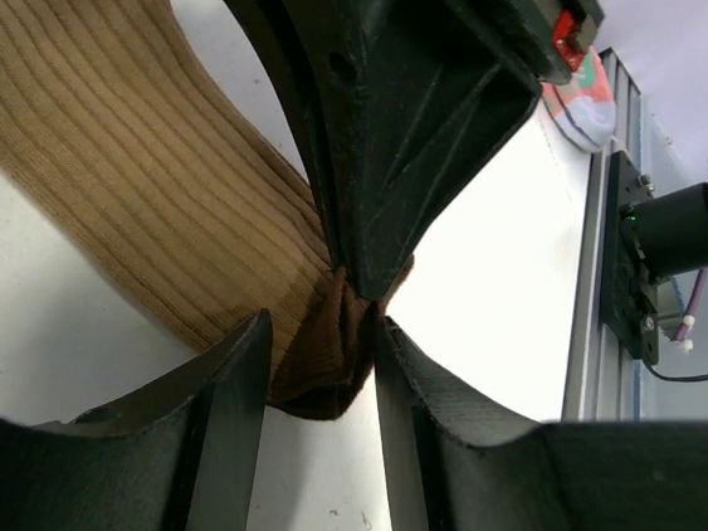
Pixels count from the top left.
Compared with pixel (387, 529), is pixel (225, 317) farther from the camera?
No
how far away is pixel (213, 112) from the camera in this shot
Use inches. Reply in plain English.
Pixel (213, 112) appears at a camera distance of 6.6 inches.
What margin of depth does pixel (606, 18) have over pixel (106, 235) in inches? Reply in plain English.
The front-to-back separation from pixel (106, 235) back to pixel (606, 18) is 16.4 inches.
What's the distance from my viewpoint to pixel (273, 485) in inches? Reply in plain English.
Measured from the camera, pixel (273, 485) is 6.0 inches away.
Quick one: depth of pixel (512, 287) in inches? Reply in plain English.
The camera depth at pixel (512, 287) is 11.1 inches.
